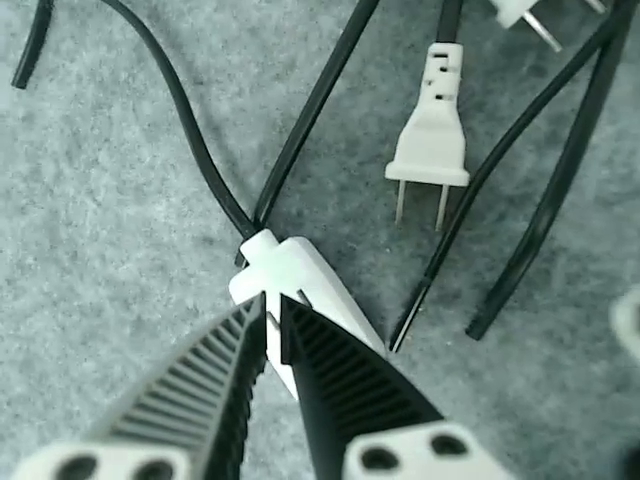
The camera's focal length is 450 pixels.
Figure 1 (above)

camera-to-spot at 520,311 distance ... 13.9cm.
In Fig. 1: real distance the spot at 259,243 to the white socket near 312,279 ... 2.3cm.
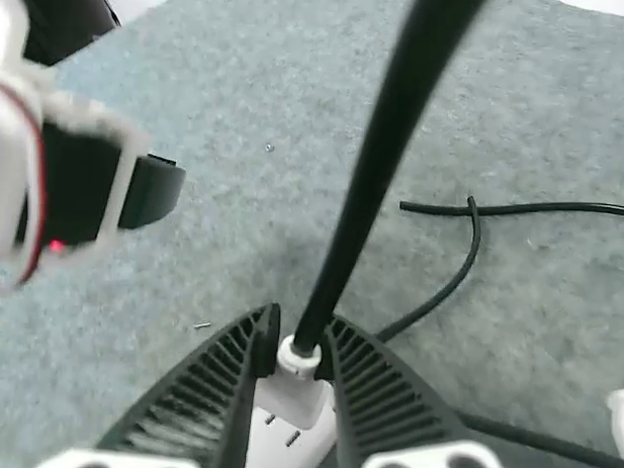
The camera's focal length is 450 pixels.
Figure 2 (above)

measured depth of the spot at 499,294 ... 21.0cm.
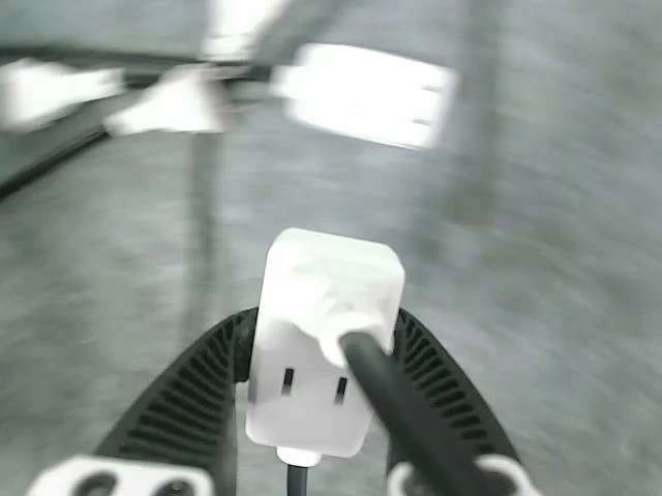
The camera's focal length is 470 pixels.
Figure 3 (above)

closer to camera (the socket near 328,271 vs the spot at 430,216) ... The socket near 328,271.
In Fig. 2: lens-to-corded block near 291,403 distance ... 12.7cm.
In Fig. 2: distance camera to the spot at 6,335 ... 26.1cm.
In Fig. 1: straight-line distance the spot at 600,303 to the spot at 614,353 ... 1.6cm.
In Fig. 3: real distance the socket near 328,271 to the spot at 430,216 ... 10.5cm.
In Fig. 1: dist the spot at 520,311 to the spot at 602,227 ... 3.4cm.
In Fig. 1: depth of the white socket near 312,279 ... 13.4cm.
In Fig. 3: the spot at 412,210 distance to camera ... 19.8cm.
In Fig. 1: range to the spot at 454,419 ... 14.7cm.
